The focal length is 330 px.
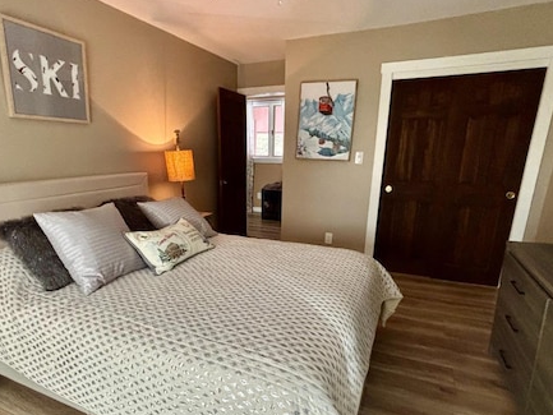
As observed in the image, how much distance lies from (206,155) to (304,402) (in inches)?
131

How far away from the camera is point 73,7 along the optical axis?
2346 mm

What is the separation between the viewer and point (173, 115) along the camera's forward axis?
11.0ft

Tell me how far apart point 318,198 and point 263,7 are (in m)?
1.85

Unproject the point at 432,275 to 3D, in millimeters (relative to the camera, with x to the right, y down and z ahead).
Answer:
(1602, 722, 3436)

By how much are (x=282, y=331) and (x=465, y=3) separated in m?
2.92

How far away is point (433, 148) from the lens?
3.25m

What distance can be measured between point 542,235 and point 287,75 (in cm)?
278

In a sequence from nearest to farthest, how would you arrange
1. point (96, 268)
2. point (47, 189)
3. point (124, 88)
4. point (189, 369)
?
point (189, 369) < point (96, 268) < point (47, 189) < point (124, 88)

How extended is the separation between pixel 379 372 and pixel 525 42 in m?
2.83

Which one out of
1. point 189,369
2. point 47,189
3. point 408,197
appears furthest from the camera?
point 408,197

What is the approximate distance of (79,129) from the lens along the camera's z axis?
242 centimetres

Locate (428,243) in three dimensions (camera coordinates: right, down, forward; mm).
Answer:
(1532, 385, 3402)

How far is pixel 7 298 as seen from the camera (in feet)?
4.74

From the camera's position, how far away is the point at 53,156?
7.35 feet

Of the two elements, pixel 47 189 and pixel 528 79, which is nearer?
pixel 47 189

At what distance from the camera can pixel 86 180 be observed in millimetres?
2322

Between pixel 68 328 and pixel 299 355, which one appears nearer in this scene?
pixel 299 355

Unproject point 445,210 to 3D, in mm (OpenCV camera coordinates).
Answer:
(1633, 47, 3309)

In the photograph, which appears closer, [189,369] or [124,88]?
[189,369]

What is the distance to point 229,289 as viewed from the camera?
1549 millimetres

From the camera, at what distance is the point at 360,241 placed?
3.60 meters

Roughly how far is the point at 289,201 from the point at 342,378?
277 centimetres
